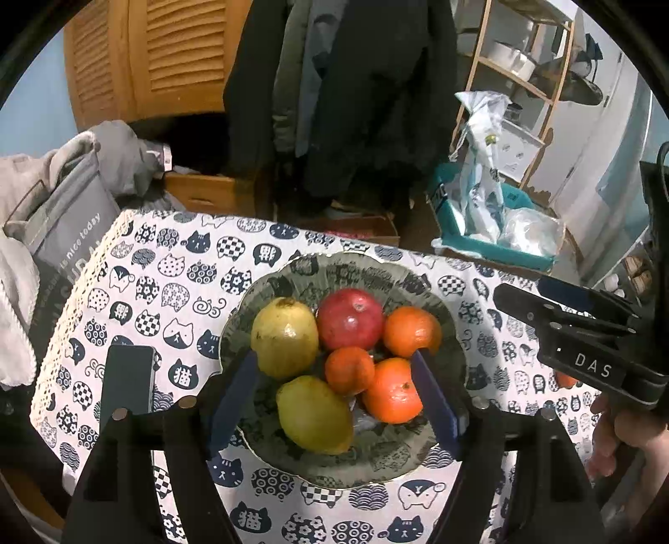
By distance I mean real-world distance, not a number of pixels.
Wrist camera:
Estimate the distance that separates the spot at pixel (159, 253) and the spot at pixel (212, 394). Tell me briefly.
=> approx 0.317 meters
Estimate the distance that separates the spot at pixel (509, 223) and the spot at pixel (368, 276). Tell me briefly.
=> approx 0.412 meters
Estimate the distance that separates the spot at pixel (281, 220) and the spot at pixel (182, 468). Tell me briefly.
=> approx 0.830 meters
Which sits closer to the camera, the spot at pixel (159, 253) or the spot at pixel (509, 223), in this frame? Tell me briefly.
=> the spot at pixel (159, 253)
